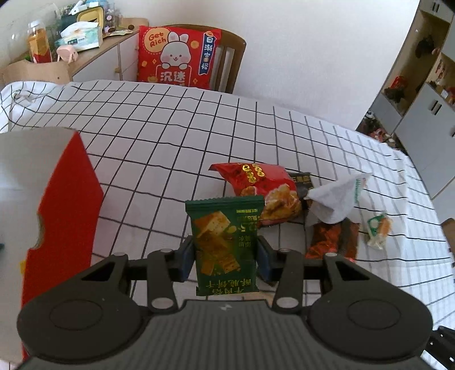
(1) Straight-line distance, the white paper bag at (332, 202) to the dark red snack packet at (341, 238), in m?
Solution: 0.048 m
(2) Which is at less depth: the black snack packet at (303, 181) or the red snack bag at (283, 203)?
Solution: the red snack bag
